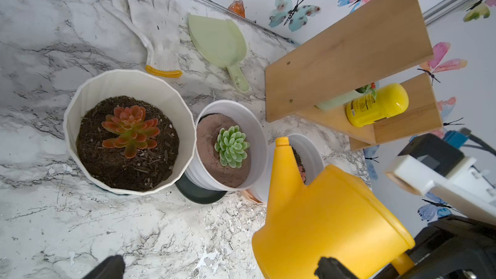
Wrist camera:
Your fingertips get to the glove near column 154, row 23 if you move the hand 0.13 m to the left, 0.11 m up and 0.41 m forward.
